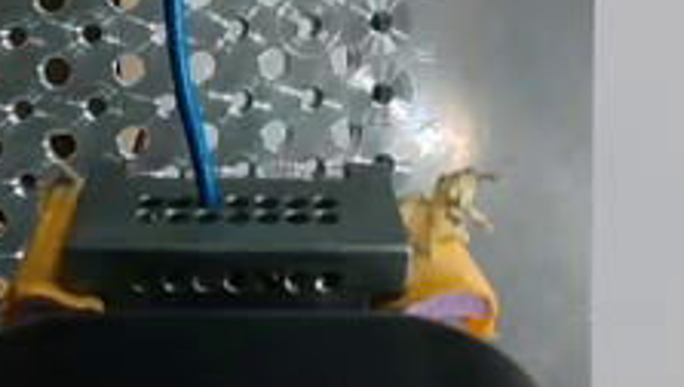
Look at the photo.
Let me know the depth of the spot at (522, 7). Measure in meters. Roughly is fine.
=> Roughly 0.27 m from the viewpoint.
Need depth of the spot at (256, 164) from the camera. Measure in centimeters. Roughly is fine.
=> Depth: 26 cm.
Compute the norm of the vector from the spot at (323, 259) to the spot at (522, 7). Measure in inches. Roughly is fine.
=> My estimate is 7 in.
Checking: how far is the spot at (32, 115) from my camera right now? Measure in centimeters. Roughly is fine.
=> Roughly 24 cm.
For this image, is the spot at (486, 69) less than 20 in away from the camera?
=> yep
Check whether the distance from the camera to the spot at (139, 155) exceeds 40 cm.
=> nope
